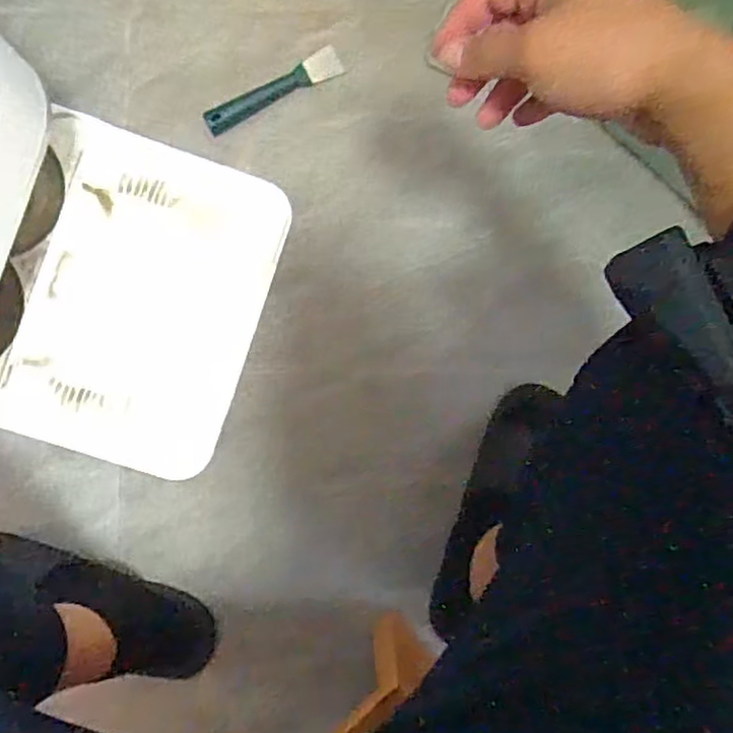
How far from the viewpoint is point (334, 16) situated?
759mm

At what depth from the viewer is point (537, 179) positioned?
0.723m

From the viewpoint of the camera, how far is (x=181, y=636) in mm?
726

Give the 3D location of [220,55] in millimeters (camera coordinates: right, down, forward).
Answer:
(-164, -350, 770)

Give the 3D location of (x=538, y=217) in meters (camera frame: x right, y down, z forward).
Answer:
(0.182, -0.158, 0.724)

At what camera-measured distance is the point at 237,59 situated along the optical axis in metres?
0.768

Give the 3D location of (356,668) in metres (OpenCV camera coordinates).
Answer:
(-0.010, 0.322, 0.730)

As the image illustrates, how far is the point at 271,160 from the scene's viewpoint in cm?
75.2

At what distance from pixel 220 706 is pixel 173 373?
0.355m

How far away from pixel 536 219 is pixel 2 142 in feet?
1.650

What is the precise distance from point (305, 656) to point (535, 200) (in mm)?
545

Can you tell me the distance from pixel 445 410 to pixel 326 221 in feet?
0.802

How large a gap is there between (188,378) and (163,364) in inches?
1.17

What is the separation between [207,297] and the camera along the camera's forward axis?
0.742 metres

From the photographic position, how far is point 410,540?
743mm

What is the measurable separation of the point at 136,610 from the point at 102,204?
1.421 ft

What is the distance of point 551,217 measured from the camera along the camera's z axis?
717mm

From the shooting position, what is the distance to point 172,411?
73.5 cm
